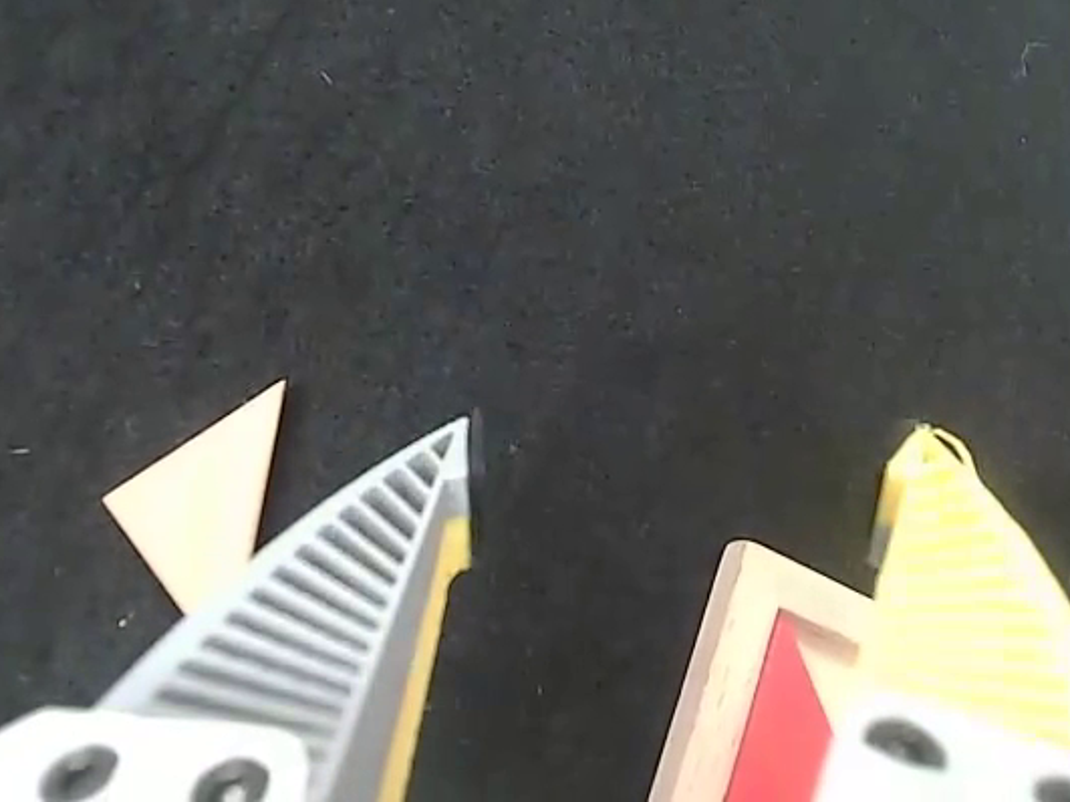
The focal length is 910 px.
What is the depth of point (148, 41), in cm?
18.2
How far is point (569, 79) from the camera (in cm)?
21.1
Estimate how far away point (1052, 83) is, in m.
0.262
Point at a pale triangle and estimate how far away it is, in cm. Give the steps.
Pixel: (212, 488)
Edges: (190, 439), (255, 536)
Size in the image = √((255 − 190)² + (536 − 439)²) = 117 px
Physical size ≈ 2.0 cm
Depth = focal length × physical size / size in the image = 910 × 2.0 / 117 = 15.6 cm
